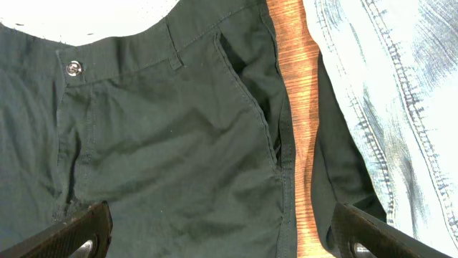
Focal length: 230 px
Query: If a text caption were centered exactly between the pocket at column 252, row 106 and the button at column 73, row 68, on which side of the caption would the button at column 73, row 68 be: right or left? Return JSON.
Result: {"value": "left"}
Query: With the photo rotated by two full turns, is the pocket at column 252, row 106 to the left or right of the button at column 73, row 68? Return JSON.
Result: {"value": "right"}
